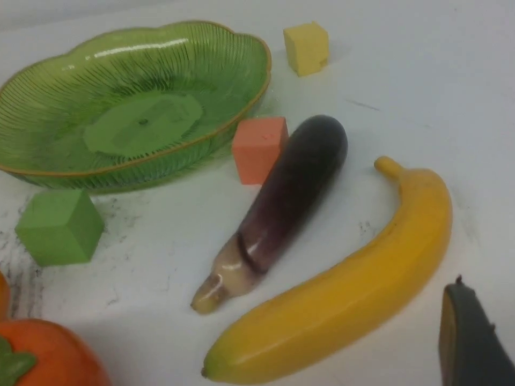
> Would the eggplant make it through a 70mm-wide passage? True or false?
true
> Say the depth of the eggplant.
322mm from the camera.
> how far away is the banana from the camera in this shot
The banana sits about 234mm away.
